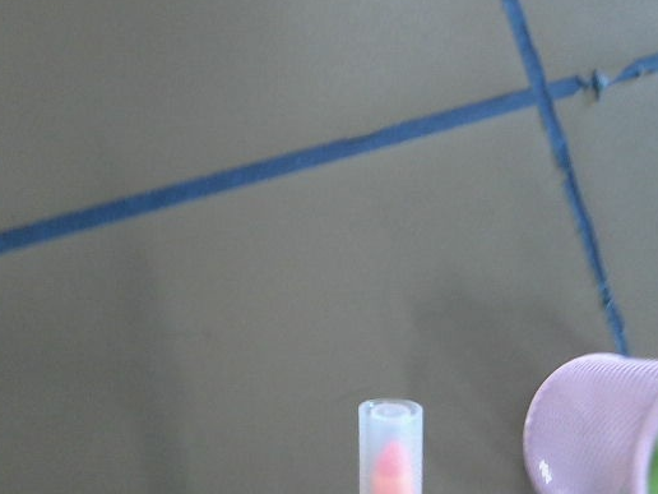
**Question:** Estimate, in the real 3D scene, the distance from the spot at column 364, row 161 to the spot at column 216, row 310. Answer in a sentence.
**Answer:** The estimated distance from the spot at column 216, row 310 to the spot at column 364, row 161 is 10.4 cm.

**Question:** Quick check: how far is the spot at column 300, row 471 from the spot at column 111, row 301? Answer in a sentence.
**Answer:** A string stretched from the spot at column 300, row 471 to the spot at column 111, row 301 would measure 11.8 cm.

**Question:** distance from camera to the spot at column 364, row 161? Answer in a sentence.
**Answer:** The camera's distance to the spot at column 364, row 161 comes out to 30.1 cm.

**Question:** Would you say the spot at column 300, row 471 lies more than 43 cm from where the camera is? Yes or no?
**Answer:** No.

